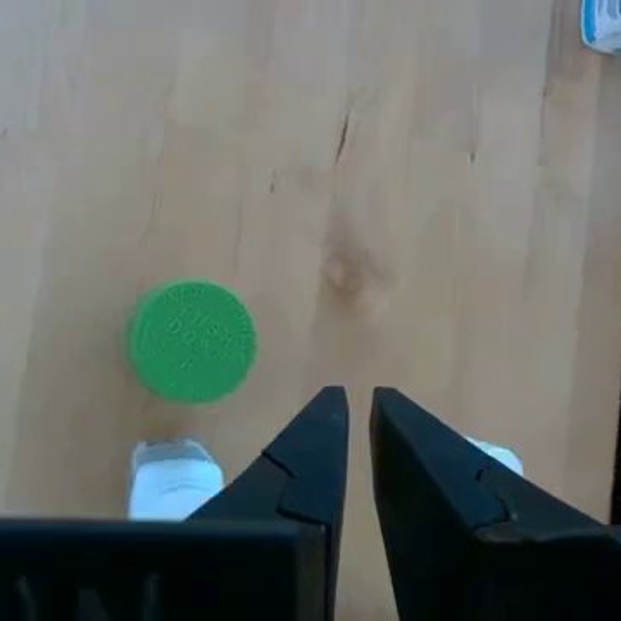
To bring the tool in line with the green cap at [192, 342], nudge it left.
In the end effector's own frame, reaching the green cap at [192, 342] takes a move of 0.051 m left, 0.021 m down and 0.087 m forward.
